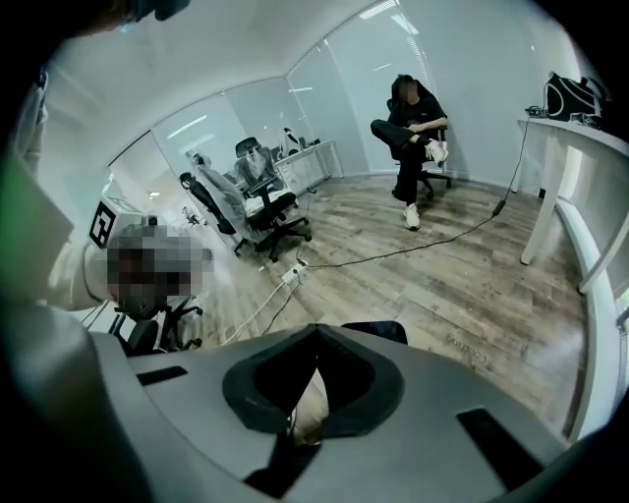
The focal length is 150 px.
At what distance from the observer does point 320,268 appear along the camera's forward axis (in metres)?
1.067

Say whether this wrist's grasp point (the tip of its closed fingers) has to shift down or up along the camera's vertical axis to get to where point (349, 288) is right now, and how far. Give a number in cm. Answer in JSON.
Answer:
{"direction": "down", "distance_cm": 14.9}

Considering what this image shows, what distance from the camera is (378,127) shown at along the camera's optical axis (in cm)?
85.5

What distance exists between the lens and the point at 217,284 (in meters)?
1.484

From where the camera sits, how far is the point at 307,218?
1808 millimetres

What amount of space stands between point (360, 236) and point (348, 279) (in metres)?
0.432

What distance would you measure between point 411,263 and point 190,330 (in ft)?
6.358

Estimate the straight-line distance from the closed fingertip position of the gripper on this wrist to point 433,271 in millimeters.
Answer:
879

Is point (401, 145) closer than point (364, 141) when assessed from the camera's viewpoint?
Yes

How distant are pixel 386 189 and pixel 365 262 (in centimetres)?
122.6

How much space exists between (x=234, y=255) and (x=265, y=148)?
147.7 cm

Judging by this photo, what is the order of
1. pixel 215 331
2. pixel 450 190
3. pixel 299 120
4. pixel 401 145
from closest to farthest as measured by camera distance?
pixel 401 145 < pixel 215 331 < pixel 450 190 < pixel 299 120

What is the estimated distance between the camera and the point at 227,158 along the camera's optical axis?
1928 mm

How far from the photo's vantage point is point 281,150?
78.91 inches

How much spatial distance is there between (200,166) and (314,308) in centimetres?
128.4

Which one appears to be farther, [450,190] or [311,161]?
[311,161]

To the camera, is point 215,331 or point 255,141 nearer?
point 215,331

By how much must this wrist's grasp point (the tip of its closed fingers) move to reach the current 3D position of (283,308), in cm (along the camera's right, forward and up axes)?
(-22.2, 81.0, -30.3)

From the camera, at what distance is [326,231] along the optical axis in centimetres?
142.1

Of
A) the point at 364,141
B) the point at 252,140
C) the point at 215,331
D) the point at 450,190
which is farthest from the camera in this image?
the point at 364,141

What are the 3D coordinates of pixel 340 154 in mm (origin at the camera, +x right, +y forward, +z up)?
(390, 2403, 1806)

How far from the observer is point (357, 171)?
241.9 centimetres

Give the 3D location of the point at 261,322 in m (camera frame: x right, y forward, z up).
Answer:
(-0.376, 0.897, -0.453)

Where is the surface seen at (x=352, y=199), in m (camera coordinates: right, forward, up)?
(0.410, 1.753, 0.667)

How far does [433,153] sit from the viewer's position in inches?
26.96

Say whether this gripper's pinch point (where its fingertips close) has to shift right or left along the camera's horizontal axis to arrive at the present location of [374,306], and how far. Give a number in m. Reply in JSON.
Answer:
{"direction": "right", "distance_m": 0.293}

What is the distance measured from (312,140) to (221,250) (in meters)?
2.659
